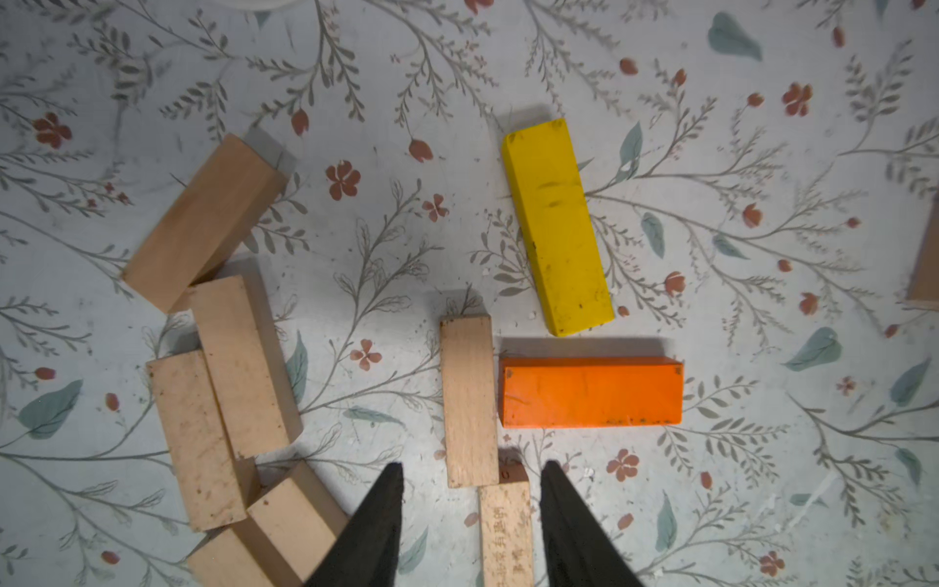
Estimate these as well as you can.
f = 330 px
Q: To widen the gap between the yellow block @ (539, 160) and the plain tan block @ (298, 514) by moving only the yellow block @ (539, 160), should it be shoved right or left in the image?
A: right
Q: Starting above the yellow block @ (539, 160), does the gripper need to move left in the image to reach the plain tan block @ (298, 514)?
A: yes
